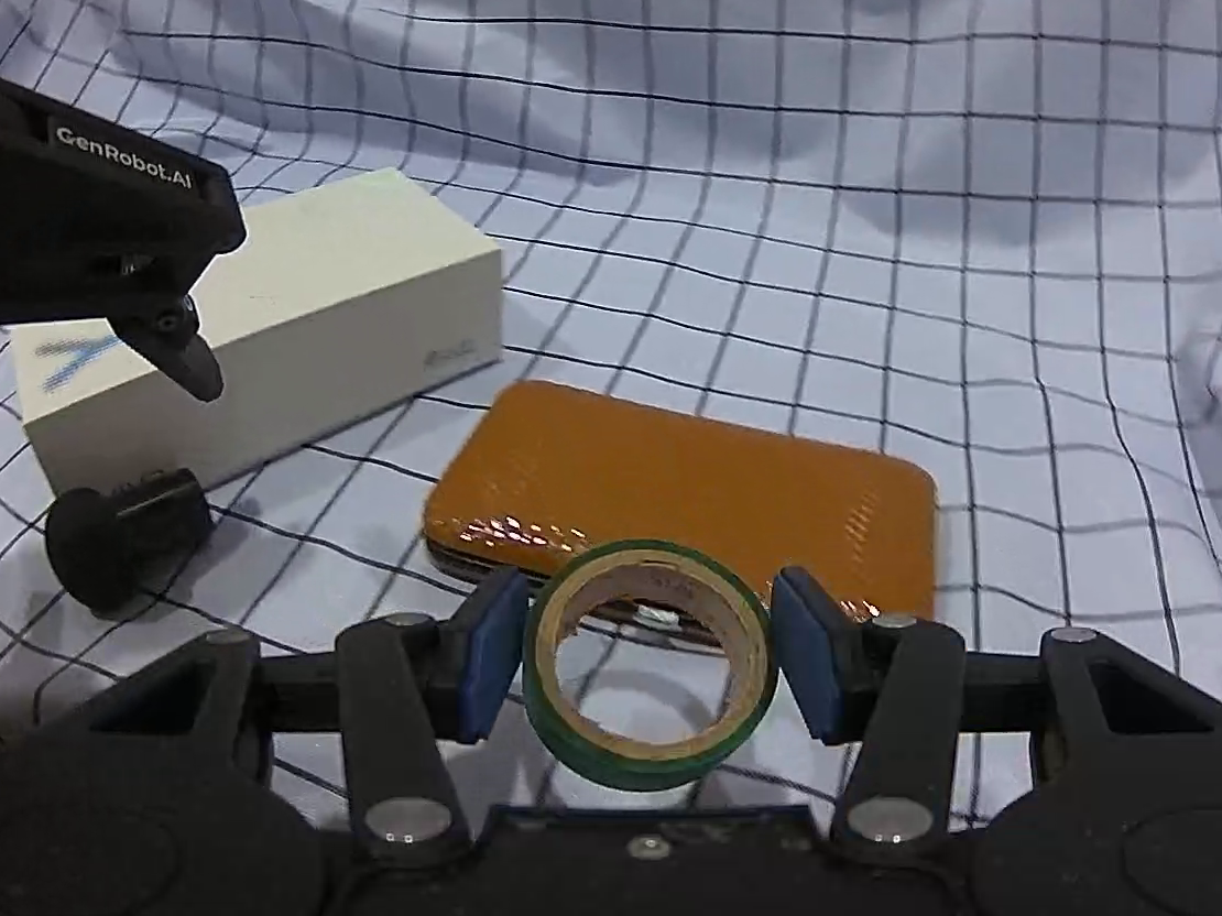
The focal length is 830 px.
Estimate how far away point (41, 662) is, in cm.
18.2
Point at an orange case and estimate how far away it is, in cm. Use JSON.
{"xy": [563, 471], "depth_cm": 24.7}
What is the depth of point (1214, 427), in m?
0.293
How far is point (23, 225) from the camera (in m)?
0.102
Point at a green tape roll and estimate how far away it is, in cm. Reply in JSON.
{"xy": [666, 575], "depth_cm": 14.5}
